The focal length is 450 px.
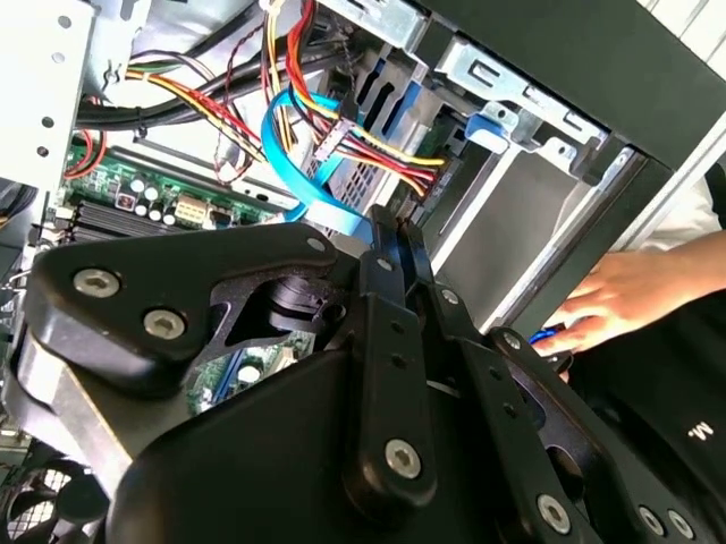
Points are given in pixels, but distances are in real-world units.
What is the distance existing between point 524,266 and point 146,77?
0.21 meters

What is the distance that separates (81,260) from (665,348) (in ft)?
2.46

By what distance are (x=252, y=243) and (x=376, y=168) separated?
12.3cm

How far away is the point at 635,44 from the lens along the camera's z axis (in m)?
0.15

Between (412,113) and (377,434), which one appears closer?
(377,434)

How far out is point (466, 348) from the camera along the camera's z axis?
0.329ft

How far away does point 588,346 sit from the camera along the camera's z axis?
1.502ft

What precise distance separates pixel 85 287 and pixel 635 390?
0.77 m

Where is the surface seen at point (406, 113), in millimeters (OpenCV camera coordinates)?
(20, -70, 200)

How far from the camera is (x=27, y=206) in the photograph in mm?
291

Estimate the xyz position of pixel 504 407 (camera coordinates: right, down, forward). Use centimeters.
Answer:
(2.8, 2.7, 8.8)

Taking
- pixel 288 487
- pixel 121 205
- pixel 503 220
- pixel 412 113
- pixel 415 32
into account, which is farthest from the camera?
pixel 121 205

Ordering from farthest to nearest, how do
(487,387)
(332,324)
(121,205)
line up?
(121,205)
(332,324)
(487,387)

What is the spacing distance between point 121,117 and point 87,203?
0.09m

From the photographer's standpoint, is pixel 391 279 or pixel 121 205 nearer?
pixel 391 279

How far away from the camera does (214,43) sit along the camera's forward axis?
271 mm

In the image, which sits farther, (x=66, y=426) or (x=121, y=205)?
(x=121, y=205)

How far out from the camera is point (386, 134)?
0.713 feet

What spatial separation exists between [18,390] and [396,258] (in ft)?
0.31

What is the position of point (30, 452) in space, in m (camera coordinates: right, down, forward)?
(-0.246, 0.136, 0.329)

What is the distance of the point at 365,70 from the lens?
0.861ft

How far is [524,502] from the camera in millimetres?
67

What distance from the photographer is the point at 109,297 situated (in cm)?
6.9
